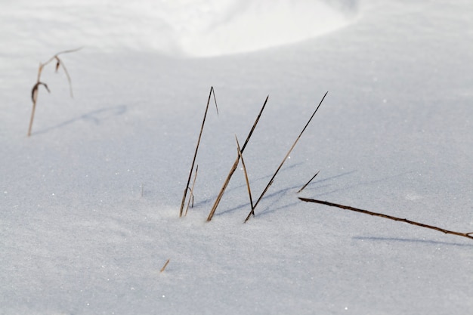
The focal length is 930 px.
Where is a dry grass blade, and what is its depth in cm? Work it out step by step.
Pixel: (282, 162)
Edge pixels: (245, 221), (326, 93)
Apparent span = √((326 - 245)² + (221 - 93)²) = 151 px
Real span ≈ 18.0 cm
Distance from the camera = focal length × real span / apparent span = 930 × 18.0 / 151 = 110.9 cm
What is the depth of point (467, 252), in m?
1.006
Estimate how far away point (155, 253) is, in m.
1.033
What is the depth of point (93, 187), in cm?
120.4
